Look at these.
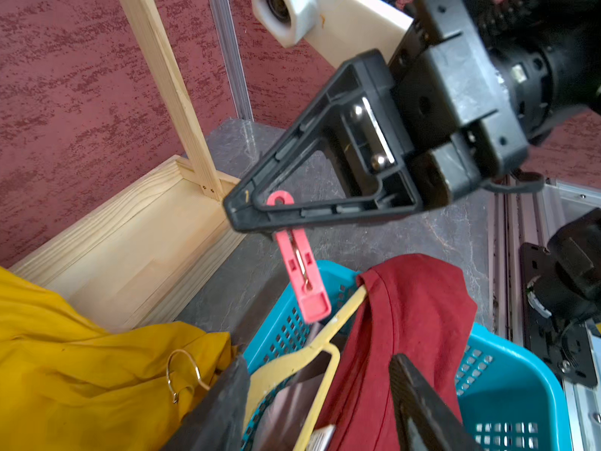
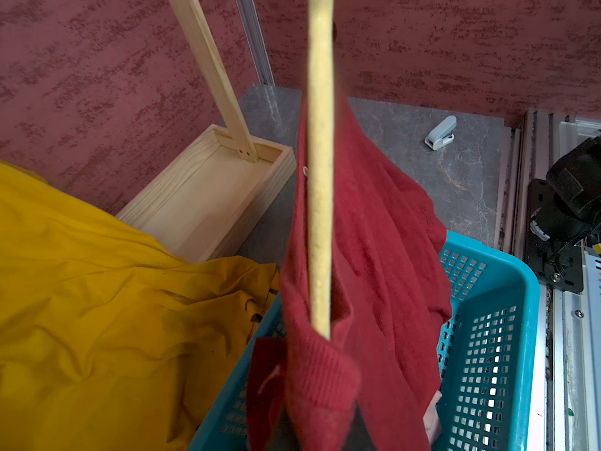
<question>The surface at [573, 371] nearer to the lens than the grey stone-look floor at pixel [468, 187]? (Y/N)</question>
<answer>Y</answer>
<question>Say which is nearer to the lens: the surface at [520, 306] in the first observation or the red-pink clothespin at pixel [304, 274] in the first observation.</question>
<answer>The red-pink clothespin at pixel [304, 274] in the first observation</answer>
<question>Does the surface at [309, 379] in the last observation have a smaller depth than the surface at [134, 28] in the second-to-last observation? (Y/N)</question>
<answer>Y</answer>
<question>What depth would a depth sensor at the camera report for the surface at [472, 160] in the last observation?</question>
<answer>503 mm</answer>
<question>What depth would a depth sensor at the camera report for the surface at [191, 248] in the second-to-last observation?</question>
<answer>463 mm</answer>
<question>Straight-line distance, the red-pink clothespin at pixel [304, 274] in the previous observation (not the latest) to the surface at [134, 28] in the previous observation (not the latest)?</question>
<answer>412 mm</answer>
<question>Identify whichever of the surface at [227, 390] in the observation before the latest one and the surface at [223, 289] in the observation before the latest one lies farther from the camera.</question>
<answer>The surface at [223, 289] in the observation before the latest one</answer>
